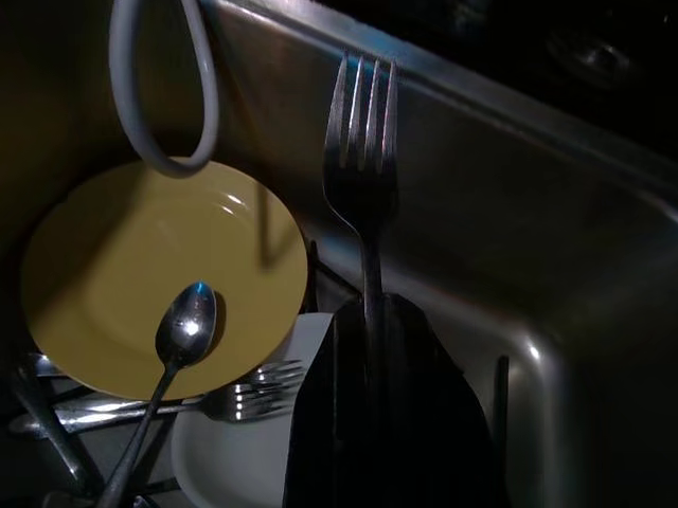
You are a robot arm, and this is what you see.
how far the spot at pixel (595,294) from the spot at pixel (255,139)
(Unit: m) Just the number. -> 0.315
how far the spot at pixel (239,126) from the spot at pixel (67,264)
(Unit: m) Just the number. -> 0.177
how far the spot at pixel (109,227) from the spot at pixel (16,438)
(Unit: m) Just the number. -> 0.162
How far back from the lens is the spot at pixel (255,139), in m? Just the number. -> 0.378
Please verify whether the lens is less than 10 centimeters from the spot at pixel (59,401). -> no
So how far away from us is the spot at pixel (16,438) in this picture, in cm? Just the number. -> 28.5
